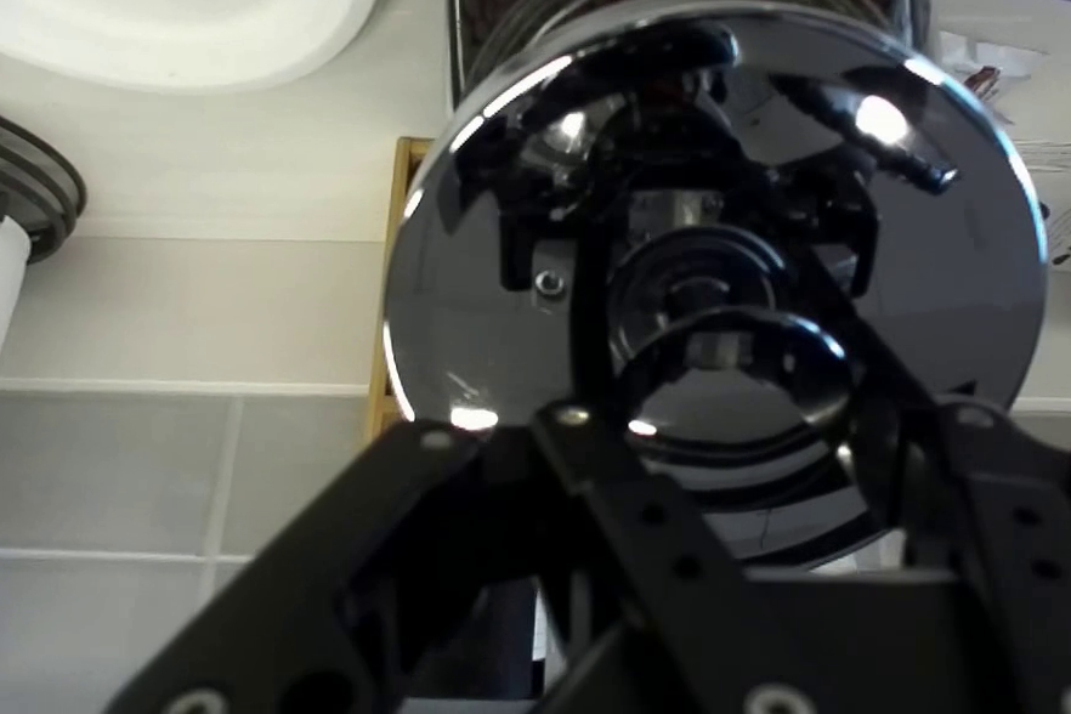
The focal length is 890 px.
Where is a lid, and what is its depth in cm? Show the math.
Location: (721, 141)
Opposite edges: (442, 138), (1020, 382)
Apparent span = sqrt((1020 - 442)^2 + (382 - 138)^2) = 627 px
Actual span ≈ 13.1 cm
Distance = focal length * actual span / apparent span = 890 * 13.1 / 627 = 18.6 cm
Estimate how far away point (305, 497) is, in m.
0.55
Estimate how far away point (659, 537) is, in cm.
9.2
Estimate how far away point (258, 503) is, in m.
0.55
